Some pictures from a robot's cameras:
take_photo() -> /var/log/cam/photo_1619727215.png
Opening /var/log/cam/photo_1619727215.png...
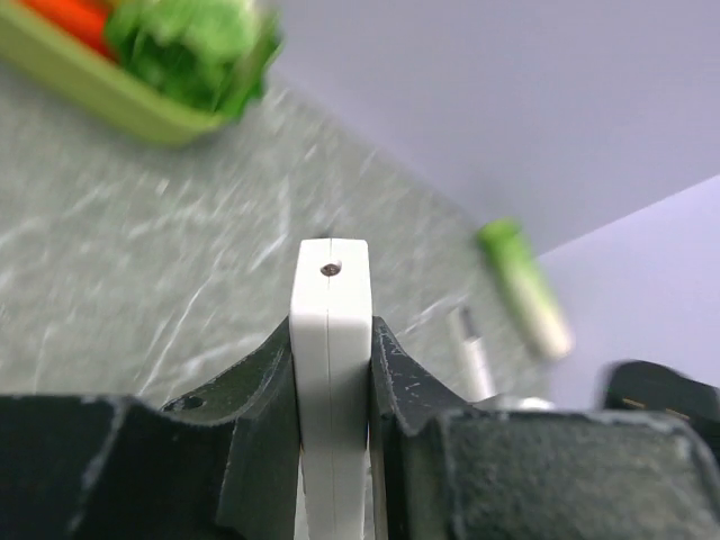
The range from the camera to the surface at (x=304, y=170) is 61.1 cm.
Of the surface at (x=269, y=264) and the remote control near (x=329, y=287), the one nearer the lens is the remote control near (x=329, y=287).
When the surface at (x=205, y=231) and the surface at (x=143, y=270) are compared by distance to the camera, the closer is the surface at (x=143, y=270).
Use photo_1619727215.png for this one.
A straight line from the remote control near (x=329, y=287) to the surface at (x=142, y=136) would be 39.4 cm long.
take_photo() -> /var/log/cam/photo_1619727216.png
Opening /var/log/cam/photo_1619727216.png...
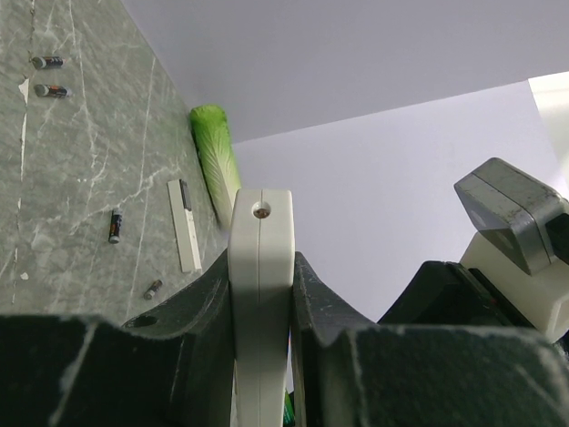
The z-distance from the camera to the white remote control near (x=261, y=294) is 11.1 cm.
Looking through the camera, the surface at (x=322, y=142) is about 97.2 cm away.
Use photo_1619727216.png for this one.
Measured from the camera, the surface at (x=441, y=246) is 85.5 cm away.
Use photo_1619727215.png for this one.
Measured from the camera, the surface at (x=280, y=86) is 65.6 cm away.
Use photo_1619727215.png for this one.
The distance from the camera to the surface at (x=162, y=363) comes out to 36.6 cm.
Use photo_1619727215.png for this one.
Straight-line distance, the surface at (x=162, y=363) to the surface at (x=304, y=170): 34.0 cm.
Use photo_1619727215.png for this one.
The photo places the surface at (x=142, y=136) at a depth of 42.0 cm.
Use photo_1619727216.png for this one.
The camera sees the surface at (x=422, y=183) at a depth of 90.6 cm.
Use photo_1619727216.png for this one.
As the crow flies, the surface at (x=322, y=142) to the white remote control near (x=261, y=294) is 89.5 cm.
